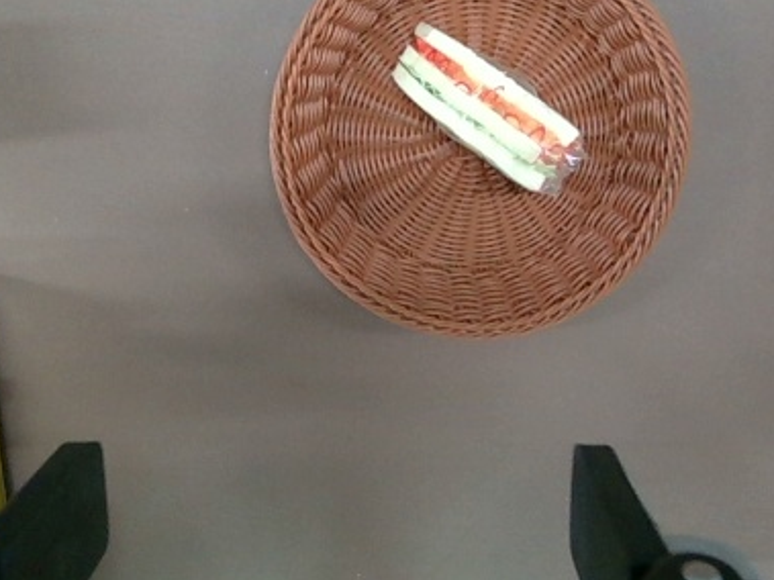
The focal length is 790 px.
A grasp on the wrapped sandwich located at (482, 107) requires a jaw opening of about 53 mm.
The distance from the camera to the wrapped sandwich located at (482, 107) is 508 mm.
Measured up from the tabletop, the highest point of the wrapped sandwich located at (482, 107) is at 129 mm.
